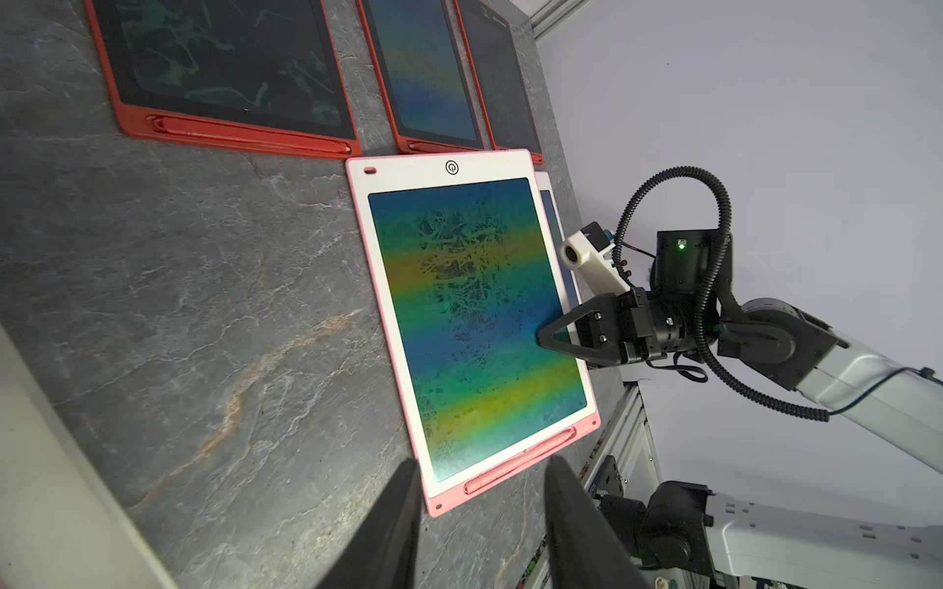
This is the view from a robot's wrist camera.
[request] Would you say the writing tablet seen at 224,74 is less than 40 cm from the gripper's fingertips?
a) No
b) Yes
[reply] b)
